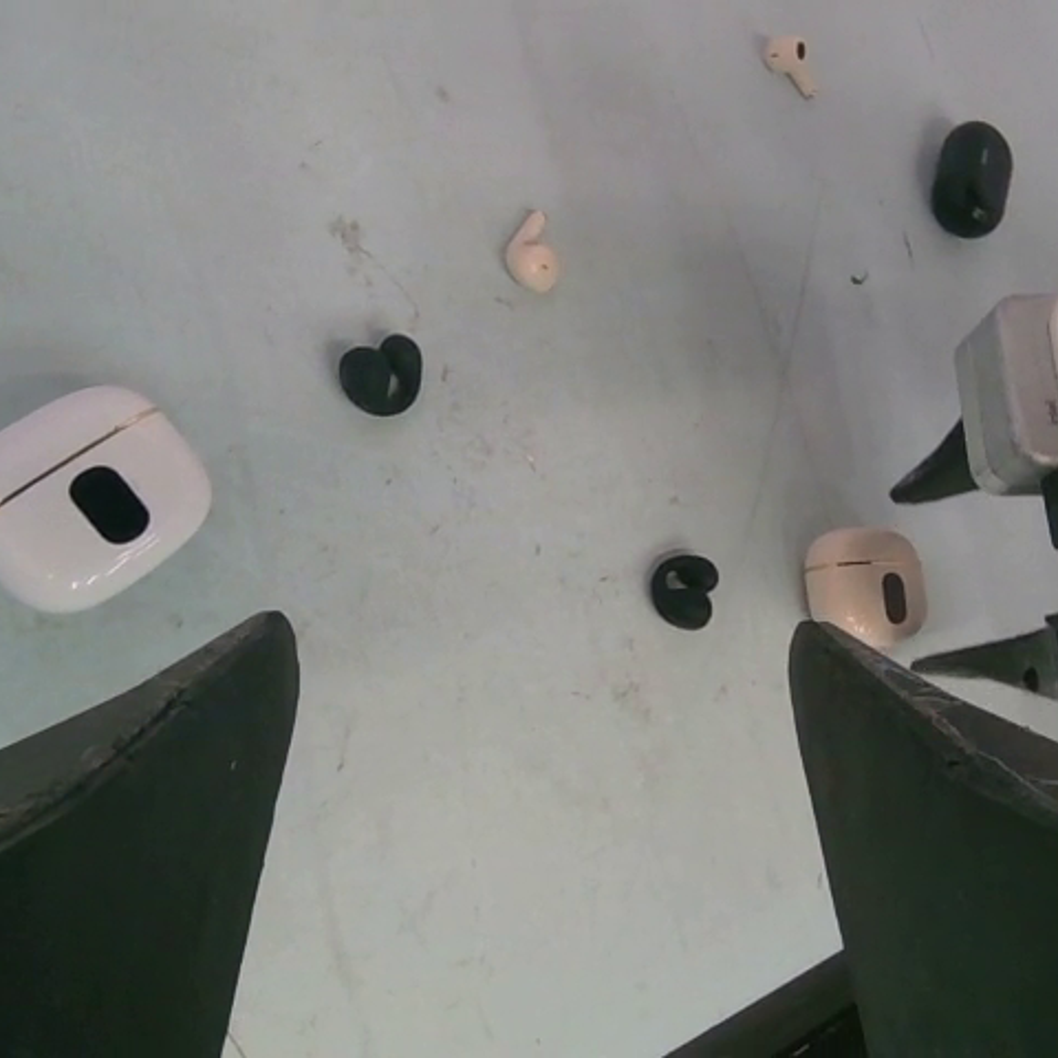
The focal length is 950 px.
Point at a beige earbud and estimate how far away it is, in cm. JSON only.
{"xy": [787, 49], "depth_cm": 41.5}
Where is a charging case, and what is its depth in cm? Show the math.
Location: (80, 494)
Endpoints: (20, 419), (139, 578)
Apparent span = √((139 - 20)² + (578 - 419)²) = 199 px
Physical span ≈ 4.5 cm
Depth = focal length · physical span / apparent span = 950 · 4.5 / 199 = 21.5 cm
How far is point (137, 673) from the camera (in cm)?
23.4
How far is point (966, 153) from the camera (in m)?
0.46
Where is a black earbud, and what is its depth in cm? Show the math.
Location: (378, 373)
Endpoints: (340, 375), (419, 375)
Apparent span = 419 - 340 = 79 px
Physical span ≈ 2.4 cm
Depth = focal length · physical span / apparent span = 950 · 2.4 / 79 = 28.9 cm
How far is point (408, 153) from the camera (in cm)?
31.1
